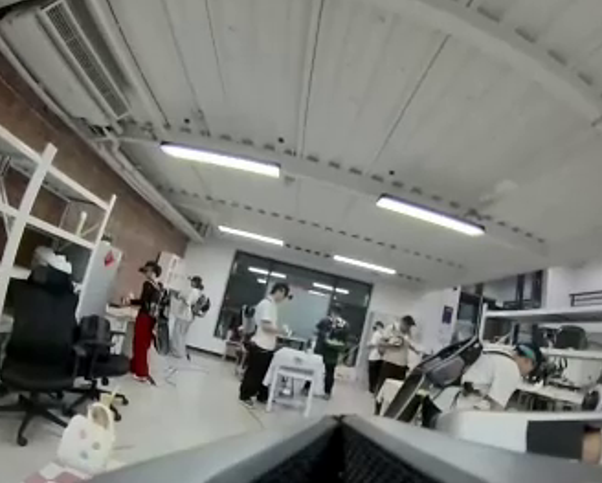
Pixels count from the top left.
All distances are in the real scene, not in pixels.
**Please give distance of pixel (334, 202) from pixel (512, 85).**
261 cm

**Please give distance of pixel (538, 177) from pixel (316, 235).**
357 cm

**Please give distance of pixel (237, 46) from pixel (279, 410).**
380 cm

